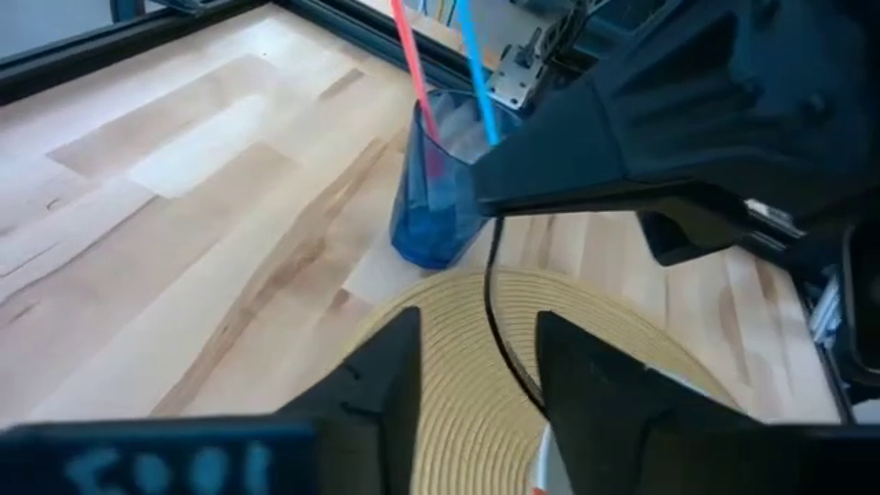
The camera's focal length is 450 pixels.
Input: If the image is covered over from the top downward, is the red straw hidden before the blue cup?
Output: yes
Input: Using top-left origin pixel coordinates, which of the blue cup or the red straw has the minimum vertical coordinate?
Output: the red straw
